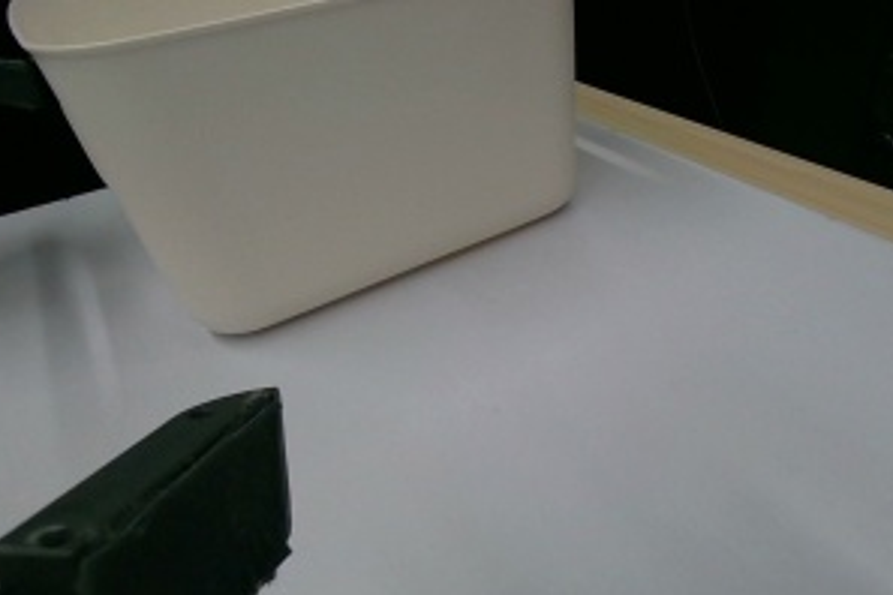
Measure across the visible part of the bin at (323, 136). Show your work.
True span ≈ 24.4 cm
Opposite edges: (97, 168), (572, 168)
Apparent span = 572 - 97 = 475 px
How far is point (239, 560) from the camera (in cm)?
7.6
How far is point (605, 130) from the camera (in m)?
0.519
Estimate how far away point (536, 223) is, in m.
0.416
